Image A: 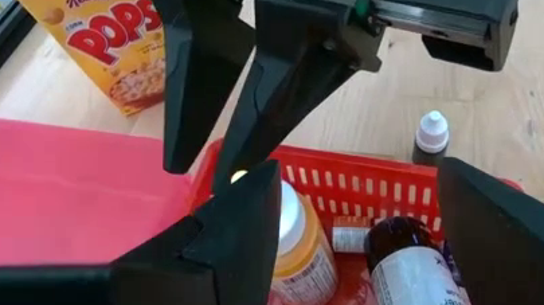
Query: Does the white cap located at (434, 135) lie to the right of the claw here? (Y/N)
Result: Y
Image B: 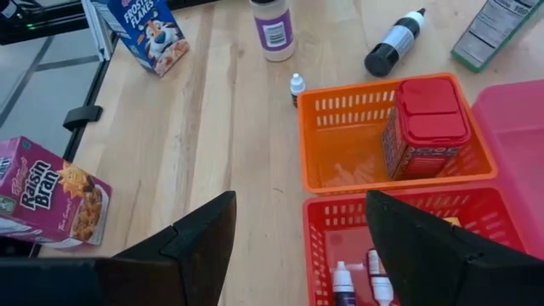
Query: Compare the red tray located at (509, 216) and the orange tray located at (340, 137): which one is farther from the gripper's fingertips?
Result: The orange tray
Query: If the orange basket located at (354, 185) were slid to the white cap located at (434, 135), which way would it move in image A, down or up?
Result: Up
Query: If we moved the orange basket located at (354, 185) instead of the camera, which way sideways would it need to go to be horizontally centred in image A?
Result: Left
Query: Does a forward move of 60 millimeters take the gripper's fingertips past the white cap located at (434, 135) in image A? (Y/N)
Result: N
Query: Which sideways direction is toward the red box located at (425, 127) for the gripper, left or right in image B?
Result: Right
